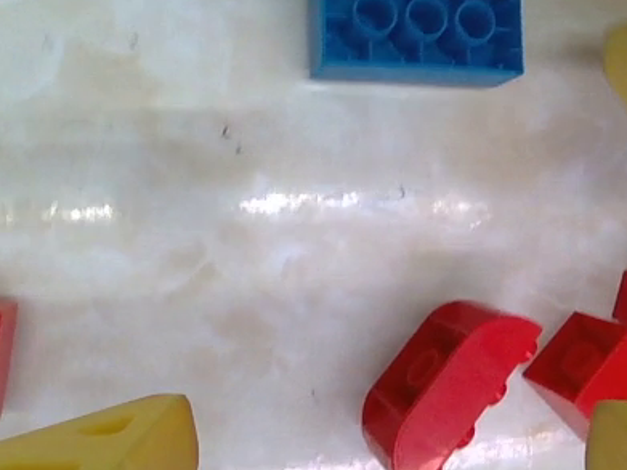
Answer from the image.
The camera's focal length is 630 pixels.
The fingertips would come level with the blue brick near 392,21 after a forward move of 11.9 centimetres.
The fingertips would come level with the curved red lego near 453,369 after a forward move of 7.2 centimetres.
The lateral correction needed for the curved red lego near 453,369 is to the right.
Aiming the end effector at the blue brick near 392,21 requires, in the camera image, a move up.
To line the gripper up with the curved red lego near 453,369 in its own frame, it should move 1.8 centimetres right and 5.2 centimetres down.
